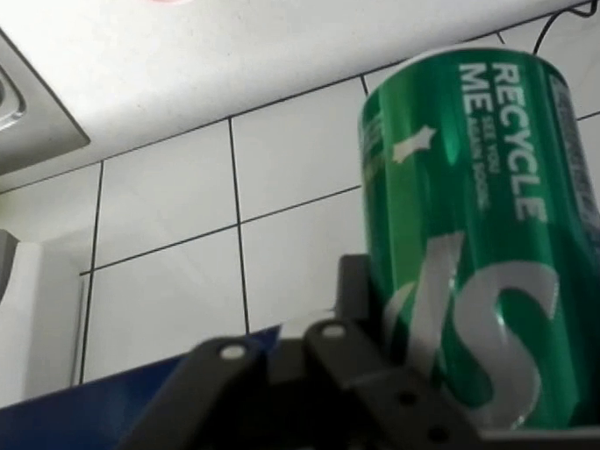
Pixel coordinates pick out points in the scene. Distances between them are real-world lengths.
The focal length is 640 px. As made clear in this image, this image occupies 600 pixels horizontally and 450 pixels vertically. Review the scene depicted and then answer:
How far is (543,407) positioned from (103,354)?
72.6 centimetres

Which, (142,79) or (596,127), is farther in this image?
(142,79)

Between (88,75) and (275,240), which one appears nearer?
(275,240)

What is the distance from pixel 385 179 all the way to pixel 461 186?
0.020 m

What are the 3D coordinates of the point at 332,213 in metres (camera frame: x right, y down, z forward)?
(0.042, -0.014, 0.792)

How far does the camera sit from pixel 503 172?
0.132m

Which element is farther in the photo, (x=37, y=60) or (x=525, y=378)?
(x=37, y=60)

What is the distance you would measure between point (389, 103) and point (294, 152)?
725 mm

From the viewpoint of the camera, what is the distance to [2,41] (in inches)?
32.25

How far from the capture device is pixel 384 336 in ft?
0.445

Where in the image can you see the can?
[470,173]

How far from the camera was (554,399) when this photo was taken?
0.373 ft

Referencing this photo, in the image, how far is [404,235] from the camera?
13.7 cm

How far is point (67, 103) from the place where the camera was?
2.956 feet

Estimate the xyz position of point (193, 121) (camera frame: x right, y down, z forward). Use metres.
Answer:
(-0.153, -0.151, 0.950)

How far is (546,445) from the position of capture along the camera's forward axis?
9.1 centimetres

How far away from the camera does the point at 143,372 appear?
1.044ft

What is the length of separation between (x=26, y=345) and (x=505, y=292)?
68.1 cm
